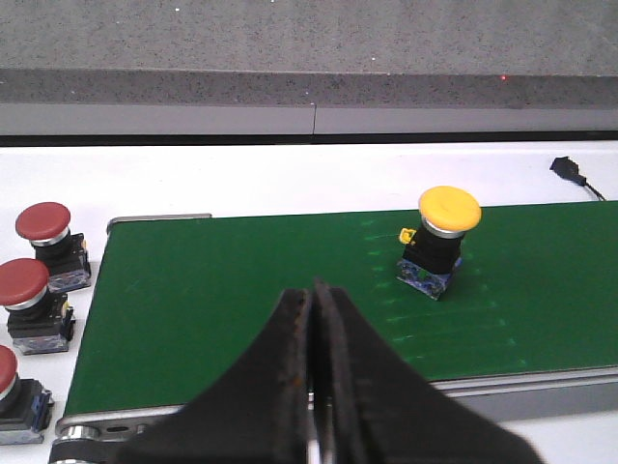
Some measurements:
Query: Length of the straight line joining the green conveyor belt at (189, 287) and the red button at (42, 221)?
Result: 128 millimetres.
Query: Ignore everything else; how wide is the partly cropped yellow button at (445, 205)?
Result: 38 millimetres.
